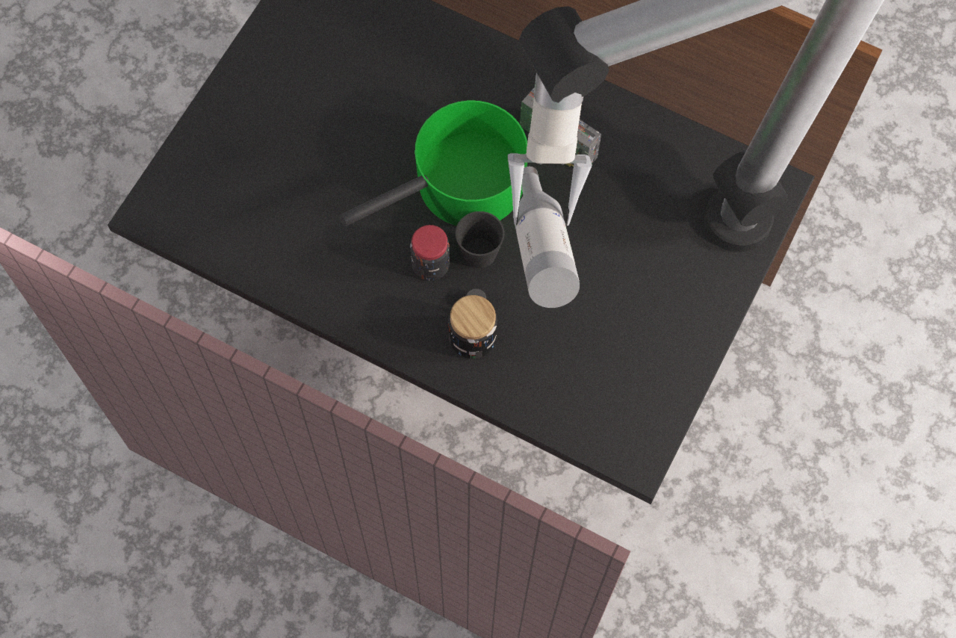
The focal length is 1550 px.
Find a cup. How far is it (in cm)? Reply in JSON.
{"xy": [479, 238], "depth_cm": 279.4}
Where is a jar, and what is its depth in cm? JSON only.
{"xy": [473, 326], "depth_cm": 262.4}
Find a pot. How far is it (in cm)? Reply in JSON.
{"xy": [459, 163], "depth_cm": 284.9}
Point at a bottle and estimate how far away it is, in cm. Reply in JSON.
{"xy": [544, 246], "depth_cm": 230.1}
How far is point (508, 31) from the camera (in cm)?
322.3
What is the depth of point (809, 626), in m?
3.351
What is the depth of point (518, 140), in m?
2.795
